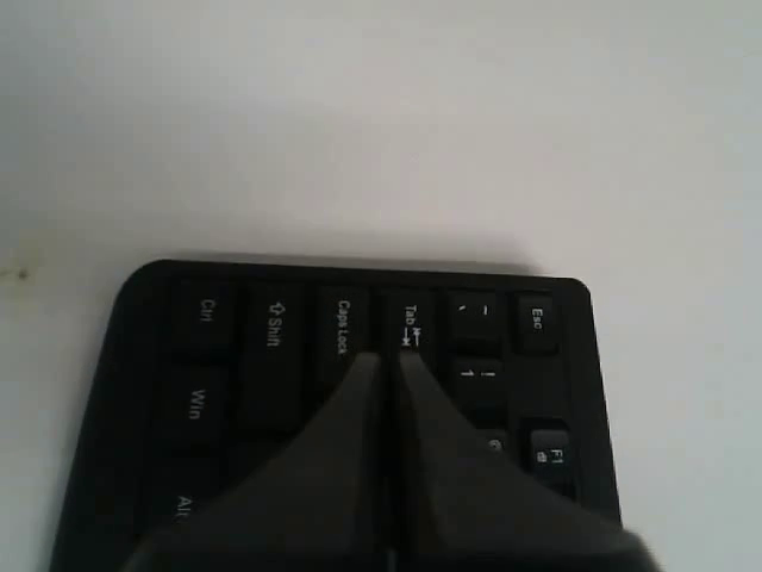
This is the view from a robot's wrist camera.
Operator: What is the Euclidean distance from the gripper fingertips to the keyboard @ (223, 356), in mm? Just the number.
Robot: 60
